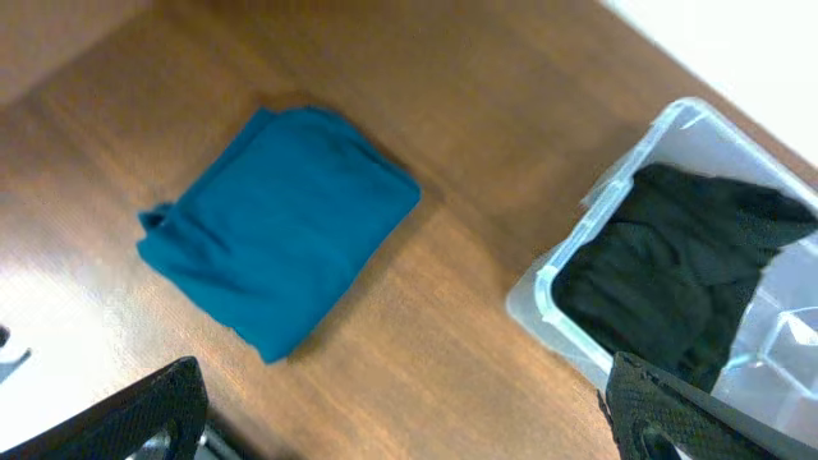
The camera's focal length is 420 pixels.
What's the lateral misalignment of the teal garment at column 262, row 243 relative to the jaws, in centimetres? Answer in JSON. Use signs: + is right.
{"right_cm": -14.4}
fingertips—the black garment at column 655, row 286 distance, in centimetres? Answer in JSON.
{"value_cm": 37.7}
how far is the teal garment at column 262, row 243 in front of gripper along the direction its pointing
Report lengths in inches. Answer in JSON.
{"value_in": 11.2}
